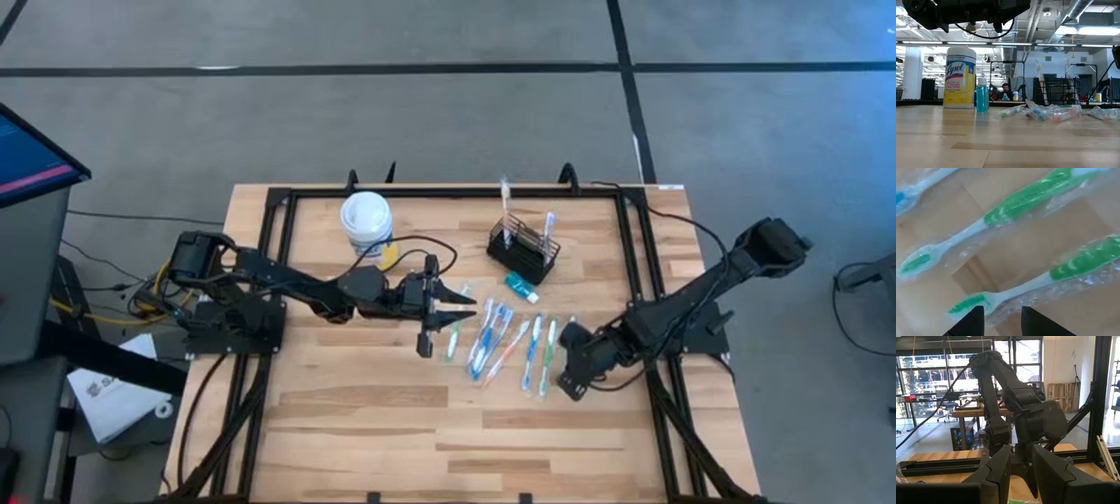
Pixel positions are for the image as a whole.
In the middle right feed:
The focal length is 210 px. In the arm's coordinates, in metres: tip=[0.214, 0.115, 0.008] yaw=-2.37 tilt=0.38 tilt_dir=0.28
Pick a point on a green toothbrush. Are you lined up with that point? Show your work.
Green toothbrush: pixel (1086, 262)
Spot straight below the gripper: (1011, 303)
Error right in the image ≈ 0.039 m
Error up in the image ≈ 0.026 m
Image right, in the arm's axes = (cos(yaw), sin(yaw)) = (cos(-2.37), sin(-2.37)) = (-0.717, -0.697)
Image up, in the arm's axes = (-sin(yaw), cos(yaw)) = (0.697, -0.717)
Move = error right * image right + error up * image up = 0.039 * (-0.717, -0.697) + 0.026 * (0.697, -0.717) = (-0.010, -0.046) m
Goal = tip + move = (0.214, 0.115) + (-0.010, -0.046) = (0.204, 0.069) m
Distance to move = sqrt((-0.010)^2 + (-0.046)^2) = 0.047 m
Lined up (within 0.02 m)? 0.047 >= 0.02, so no
